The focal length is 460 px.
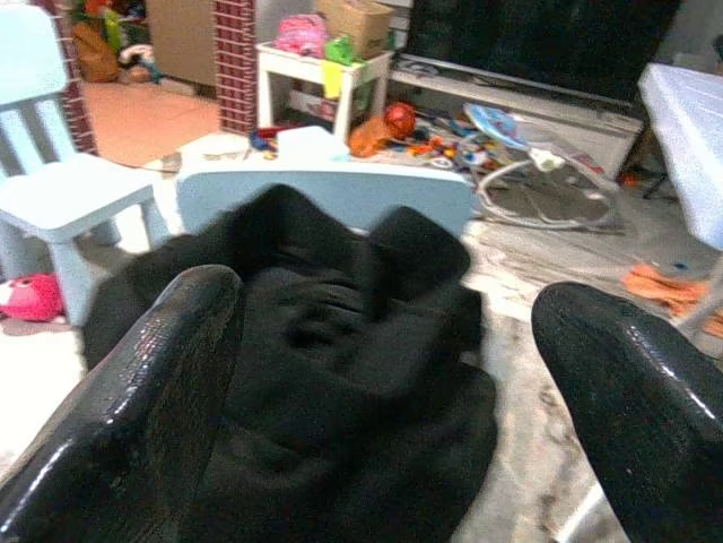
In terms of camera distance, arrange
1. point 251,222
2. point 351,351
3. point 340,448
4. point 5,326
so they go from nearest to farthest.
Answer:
point 340,448 → point 351,351 → point 251,222 → point 5,326

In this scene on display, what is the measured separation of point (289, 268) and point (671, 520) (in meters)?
0.348

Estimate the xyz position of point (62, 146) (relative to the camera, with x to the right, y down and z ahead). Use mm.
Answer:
(-790, -323, 1185)

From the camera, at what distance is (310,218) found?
408 mm

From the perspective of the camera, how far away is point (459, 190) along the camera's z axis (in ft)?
1.927

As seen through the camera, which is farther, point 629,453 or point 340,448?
point 340,448

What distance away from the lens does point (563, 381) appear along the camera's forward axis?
9.0 centimetres

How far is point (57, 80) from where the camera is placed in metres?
1.126

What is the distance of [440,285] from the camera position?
0.378 m

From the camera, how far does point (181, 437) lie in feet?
0.222

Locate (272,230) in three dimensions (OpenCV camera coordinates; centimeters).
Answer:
(-7.9, -3.4, 39.2)

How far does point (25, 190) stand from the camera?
1.066 m

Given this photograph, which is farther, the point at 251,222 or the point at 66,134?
the point at 66,134

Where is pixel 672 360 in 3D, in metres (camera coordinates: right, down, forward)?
(0.044, 0.013, 0.065)

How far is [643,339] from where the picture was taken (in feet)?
0.229

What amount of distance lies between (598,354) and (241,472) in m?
0.182

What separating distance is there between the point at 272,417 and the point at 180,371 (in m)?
0.188

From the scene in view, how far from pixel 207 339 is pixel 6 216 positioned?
1.233 meters

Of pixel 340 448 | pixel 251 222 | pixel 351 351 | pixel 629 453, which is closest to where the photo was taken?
pixel 629 453

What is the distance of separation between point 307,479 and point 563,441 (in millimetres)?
989

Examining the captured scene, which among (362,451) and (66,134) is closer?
(362,451)

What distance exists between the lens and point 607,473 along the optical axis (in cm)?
7.7
